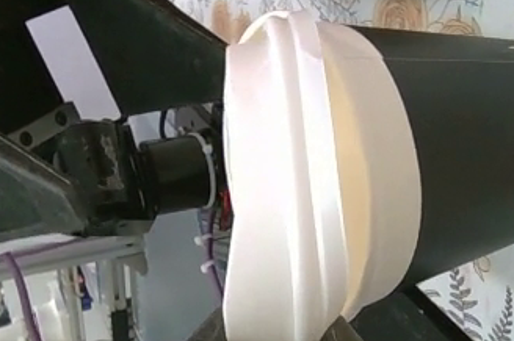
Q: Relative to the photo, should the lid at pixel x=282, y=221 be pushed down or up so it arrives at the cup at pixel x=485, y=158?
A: up
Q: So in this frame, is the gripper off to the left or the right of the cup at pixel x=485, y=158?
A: left
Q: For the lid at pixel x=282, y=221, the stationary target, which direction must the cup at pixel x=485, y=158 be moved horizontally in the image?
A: left
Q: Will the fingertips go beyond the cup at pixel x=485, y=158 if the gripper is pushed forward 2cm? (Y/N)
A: N
